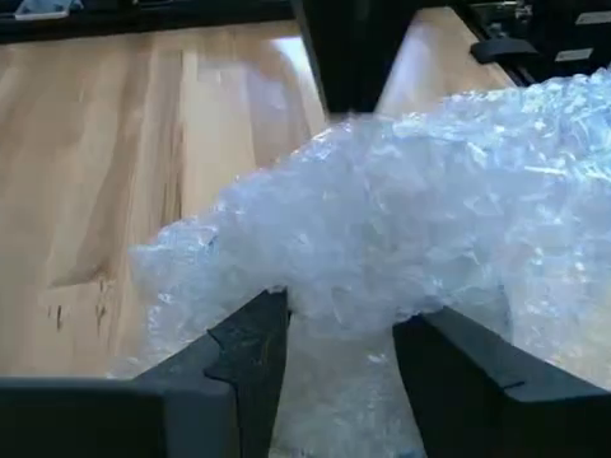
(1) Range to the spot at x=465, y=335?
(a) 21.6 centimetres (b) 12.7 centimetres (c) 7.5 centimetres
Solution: (c) 7.5 centimetres
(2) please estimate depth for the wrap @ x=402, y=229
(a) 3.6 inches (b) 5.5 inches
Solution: (a) 3.6 inches
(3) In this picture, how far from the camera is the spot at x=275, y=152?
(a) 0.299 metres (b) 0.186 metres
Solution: (a) 0.299 metres
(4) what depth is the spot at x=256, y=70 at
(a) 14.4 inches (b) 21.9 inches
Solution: (a) 14.4 inches
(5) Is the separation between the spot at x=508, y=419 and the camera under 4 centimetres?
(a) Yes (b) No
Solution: (b) No
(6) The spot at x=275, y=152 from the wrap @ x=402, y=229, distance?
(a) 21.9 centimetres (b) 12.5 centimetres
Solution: (a) 21.9 centimetres
